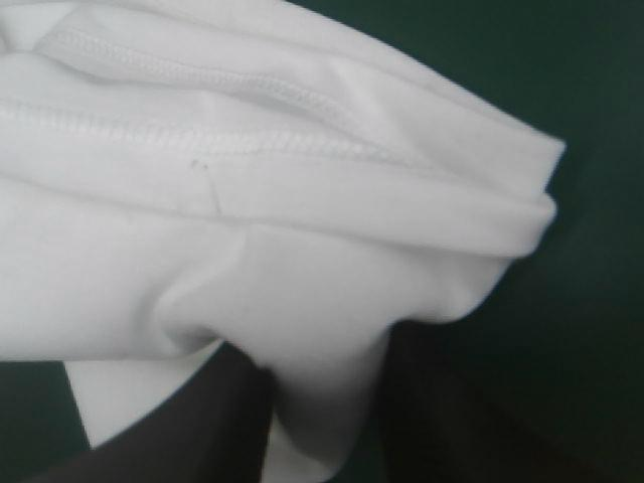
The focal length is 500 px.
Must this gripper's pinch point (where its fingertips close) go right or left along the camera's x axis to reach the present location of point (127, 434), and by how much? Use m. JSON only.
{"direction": "left", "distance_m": 0.028}

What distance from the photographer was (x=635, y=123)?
0.095m

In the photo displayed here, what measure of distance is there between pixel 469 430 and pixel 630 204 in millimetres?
55

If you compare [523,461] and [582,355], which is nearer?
[523,461]

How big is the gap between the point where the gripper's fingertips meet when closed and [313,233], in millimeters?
28

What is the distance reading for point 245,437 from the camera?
8.7 cm

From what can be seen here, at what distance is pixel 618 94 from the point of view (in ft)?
0.316

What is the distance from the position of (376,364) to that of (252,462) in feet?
0.123

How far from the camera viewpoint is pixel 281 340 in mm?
116

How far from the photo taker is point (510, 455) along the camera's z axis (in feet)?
0.216

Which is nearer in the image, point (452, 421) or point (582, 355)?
point (452, 421)

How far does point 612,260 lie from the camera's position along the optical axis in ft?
0.322

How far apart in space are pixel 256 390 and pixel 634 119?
8.8 cm

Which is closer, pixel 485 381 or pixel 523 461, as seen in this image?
pixel 523 461

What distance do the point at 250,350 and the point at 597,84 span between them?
8.6 cm

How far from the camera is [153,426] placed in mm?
73

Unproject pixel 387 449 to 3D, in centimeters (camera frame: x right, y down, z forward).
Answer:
(1.4, 5.0, 10.8)

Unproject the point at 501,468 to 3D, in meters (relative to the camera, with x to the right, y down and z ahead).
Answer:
(0.023, 0.031, 0.062)

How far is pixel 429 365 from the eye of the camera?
0.092m

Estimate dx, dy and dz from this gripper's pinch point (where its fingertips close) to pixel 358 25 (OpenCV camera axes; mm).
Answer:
(9, -82, 8)

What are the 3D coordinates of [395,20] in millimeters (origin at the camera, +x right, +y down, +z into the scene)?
(19, -49, 124)

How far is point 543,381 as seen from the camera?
4.18 inches

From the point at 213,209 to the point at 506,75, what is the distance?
3.11 inches

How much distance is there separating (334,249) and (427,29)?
57mm
